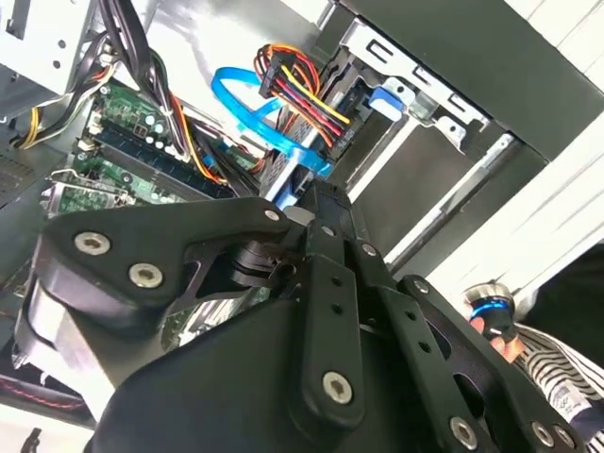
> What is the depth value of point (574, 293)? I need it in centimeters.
about 71.8 centimeters
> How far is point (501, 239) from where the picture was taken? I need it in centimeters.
about 42.8 centimeters
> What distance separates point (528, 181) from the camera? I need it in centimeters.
about 19.0 centimeters
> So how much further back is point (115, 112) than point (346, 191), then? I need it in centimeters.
about 11.0 centimeters
